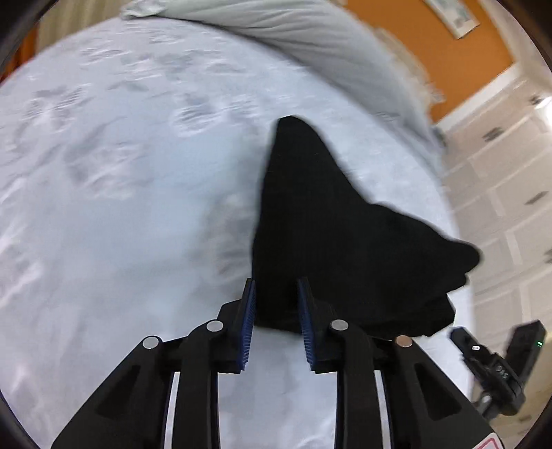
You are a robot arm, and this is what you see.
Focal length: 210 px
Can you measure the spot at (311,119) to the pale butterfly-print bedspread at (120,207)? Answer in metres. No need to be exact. 0.36m
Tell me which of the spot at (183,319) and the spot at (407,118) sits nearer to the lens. the spot at (183,319)
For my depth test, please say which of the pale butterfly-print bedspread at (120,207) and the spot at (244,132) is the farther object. the spot at (244,132)
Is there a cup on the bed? No, there's no cup in view.
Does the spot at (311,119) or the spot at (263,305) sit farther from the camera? the spot at (311,119)
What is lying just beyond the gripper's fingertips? It is a dark, folded piece of fabric, possibly a garment.
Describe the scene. A black gripper reaches over a bed with a pale, patterned cover. A dark piece of cloth lies bunched on the bed, with grey fabric along the far edge. An orange-brown surface and a light tiled floor are visible beyond it.
